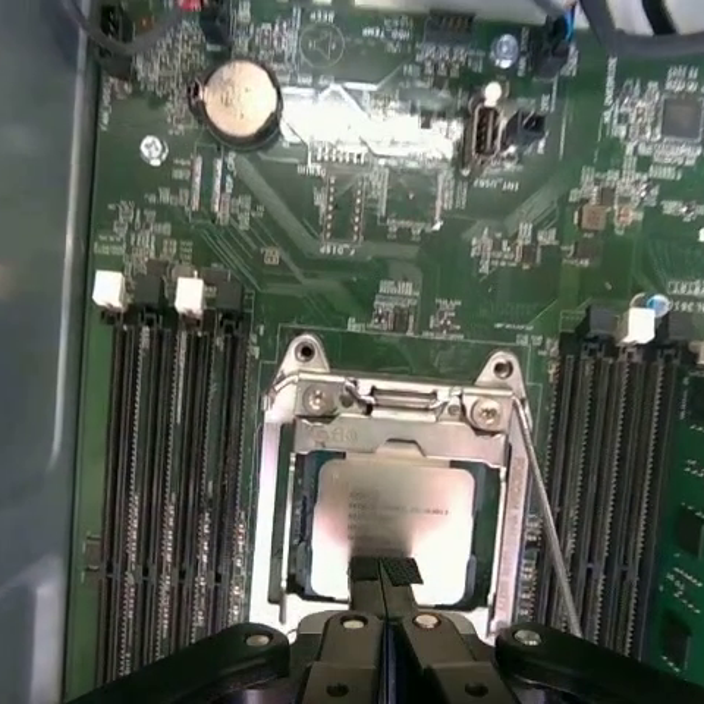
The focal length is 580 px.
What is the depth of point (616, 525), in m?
0.168
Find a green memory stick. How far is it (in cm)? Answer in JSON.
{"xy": [703, 530], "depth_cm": 14.7}
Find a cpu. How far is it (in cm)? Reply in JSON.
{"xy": [392, 503], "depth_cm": 16.1}
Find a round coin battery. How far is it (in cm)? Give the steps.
Pixel: (238, 100)
Edges: (208, 69), (274, 135)
Size in pixels = √((274 − 208)² + (135 − 69)²) = 93 px
True size ≈ 2.4 cm
Depth = focal length × true size ÷ size in pixels = 580 × 2.4 ÷ 93 = 15.0 cm
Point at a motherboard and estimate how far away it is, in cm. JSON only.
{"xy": [363, 250], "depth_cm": 16.5}
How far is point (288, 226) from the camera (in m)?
0.165
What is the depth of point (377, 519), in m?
0.161
